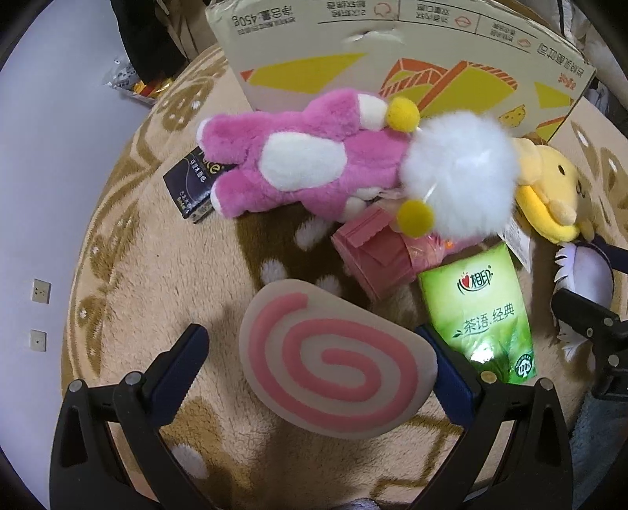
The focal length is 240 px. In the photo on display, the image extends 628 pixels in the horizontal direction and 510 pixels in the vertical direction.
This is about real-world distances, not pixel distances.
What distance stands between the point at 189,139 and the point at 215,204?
120 millimetres

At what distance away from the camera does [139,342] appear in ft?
0.480

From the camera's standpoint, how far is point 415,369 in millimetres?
73

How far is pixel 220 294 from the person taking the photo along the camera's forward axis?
0.476 feet

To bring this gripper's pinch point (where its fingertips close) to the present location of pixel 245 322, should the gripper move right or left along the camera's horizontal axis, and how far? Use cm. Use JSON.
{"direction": "left", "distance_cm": 2.4}

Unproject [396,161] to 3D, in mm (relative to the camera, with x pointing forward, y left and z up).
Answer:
(106, -41, 46)

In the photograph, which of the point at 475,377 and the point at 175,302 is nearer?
the point at 475,377

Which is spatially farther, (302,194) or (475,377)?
(302,194)

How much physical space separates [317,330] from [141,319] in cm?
15.5

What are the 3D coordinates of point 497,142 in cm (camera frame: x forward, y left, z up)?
(7.4, -8.2, 5.0)

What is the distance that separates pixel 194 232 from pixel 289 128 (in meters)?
0.102

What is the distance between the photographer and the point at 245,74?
0.306ft

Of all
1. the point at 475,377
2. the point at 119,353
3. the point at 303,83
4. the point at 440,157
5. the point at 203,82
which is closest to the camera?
the point at 475,377

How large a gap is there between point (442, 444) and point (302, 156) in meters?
0.184

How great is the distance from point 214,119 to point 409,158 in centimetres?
9.5

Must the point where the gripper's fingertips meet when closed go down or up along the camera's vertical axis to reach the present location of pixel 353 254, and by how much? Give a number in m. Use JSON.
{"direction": "up", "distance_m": 0.036}

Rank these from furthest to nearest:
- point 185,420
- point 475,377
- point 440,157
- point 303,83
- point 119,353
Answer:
1. point 119,353
2. point 185,420
3. point 303,83
4. point 440,157
5. point 475,377

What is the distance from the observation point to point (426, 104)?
113mm

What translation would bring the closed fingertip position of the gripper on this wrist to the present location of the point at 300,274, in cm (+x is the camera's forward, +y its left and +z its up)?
(0.9, 0.6, 2.4)

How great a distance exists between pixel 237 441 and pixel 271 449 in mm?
23

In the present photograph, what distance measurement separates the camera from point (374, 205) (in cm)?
12.4

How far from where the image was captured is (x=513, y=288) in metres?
0.088

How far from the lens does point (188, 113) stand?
8.68 inches

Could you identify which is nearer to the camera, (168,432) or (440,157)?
(440,157)

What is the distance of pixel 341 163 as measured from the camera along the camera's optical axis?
113 mm

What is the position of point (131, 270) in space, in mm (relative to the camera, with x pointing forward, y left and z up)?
(166, 153, -12)

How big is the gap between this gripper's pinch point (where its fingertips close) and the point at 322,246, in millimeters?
42
